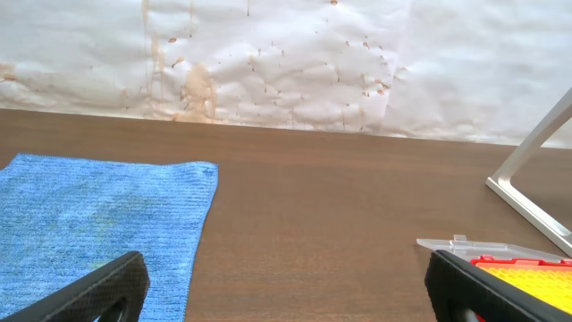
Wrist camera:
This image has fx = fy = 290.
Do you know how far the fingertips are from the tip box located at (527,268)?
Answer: 274 mm
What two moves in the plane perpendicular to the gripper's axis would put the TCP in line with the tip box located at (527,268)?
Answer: right: 210 mm, down: 122 mm
